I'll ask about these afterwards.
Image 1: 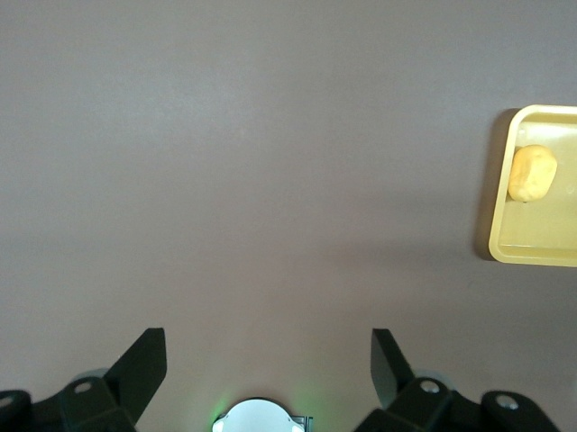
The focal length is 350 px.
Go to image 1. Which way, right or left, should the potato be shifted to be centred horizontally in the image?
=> Left.
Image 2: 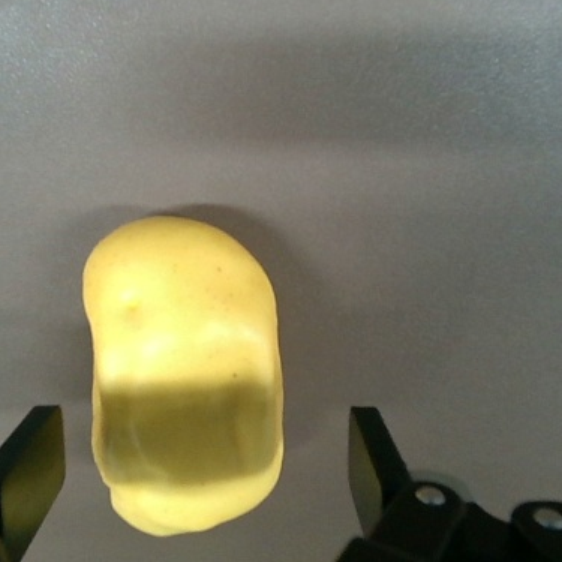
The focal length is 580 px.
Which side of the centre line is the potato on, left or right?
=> Left.
